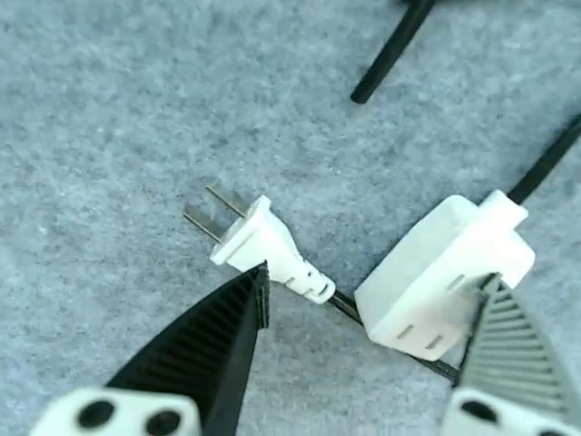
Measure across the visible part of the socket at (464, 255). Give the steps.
True span ≈ 5.8 cm
Endpoints: (376, 342), (517, 204)
Span in pixels = √((517 − 376)² + (342 − 204)²) = 197 px
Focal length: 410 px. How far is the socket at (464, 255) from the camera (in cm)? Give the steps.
Distance from the camera = focal length × true span / span in pixels = 410 × 5.8 / 197 = 12.1 cm
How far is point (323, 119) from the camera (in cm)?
11.0
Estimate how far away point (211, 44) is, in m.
0.101
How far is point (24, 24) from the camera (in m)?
0.100
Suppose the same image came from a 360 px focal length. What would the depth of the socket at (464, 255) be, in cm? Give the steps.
Distance from the camera = focal length × true span / span in pixels = 360 × 5.8 / 197 = 10.6 cm
